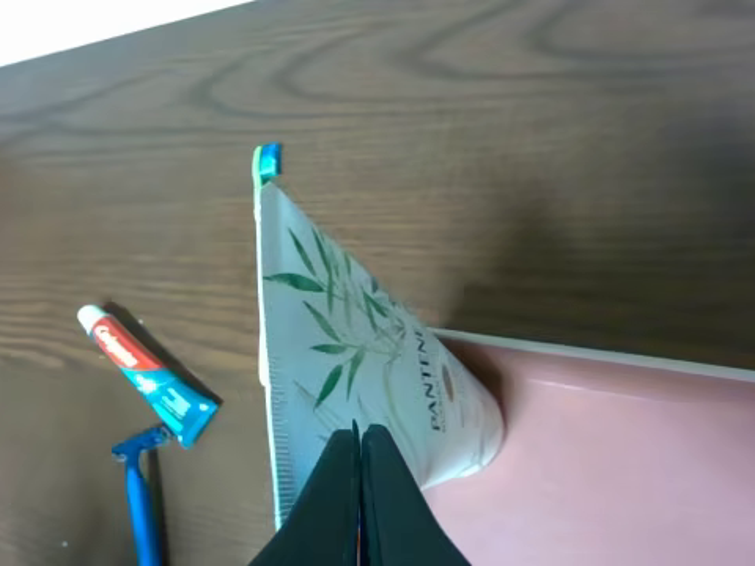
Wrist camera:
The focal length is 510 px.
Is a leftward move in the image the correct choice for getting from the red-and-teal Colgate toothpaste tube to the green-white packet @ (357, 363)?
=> no
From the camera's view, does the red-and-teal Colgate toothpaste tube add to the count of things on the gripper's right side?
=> no
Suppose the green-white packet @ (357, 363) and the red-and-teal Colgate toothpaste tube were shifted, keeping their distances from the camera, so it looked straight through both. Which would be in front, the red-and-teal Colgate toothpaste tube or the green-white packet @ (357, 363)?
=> the green-white packet
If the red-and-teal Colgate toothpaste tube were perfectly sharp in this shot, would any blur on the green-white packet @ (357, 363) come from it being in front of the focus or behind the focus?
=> in front of the focus
